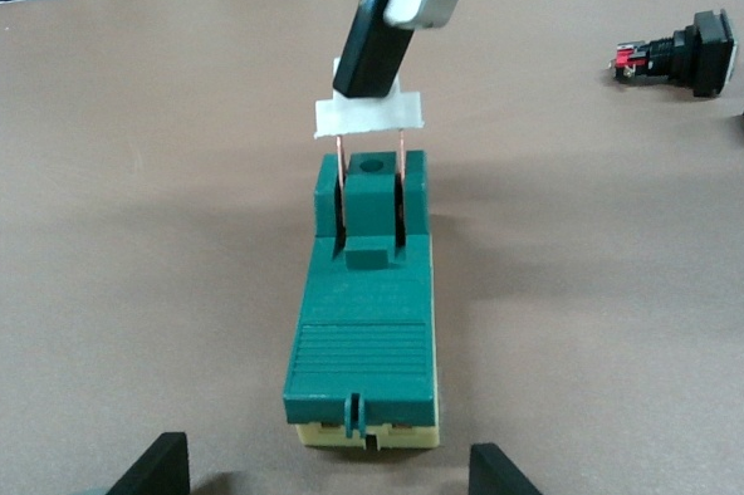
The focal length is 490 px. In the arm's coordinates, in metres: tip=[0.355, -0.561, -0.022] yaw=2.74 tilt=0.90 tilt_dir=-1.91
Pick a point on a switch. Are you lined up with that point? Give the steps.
Switch: at (365, 336)
Spot straight below the gripper: (331, 462)
Error right in the image ~ 0.015 m
Error up in the image ~ 0.017 m
Image right, in the arm's axes = (cos(yaw), sin(yaw)) = (cos(2.74), sin(2.74)) = (-0.920, 0.391)
Image up, in the arm's axes = (-sin(yaw), cos(yaw)) = (-0.391, -0.920)
Move = error right * image right + error up * image up = 0.015 * (-0.920, 0.391) + 0.017 * (-0.391, -0.920) = (-0.020, -0.010) m
Goal = tip + move = (0.355, -0.561) + (-0.020, -0.010) = (0.335, -0.571) m
Length of the move = sqrt((-0.020)**2 + (-0.010)**2) = 0.022 m
Lined up (within 0.02 m)? 0.022 >= 0.02, so no
